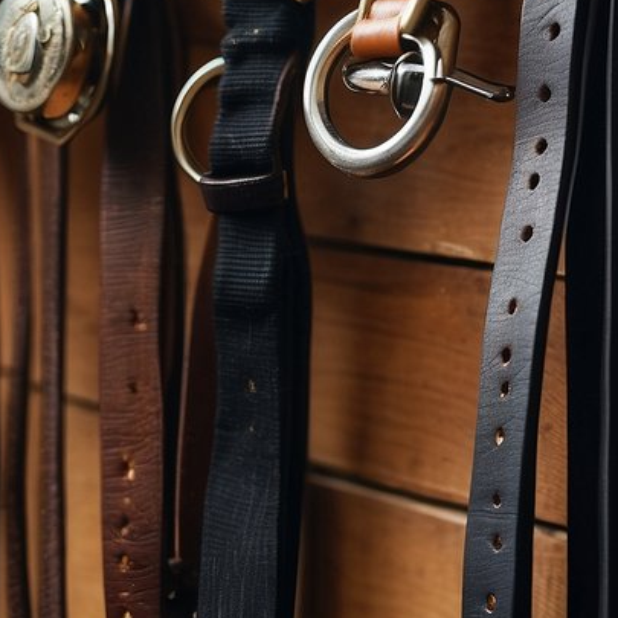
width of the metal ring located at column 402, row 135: 0.06 metres.
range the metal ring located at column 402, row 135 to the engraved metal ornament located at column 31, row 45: 0.19 metres.
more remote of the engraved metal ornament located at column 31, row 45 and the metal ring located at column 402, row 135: The engraved metal ornament.
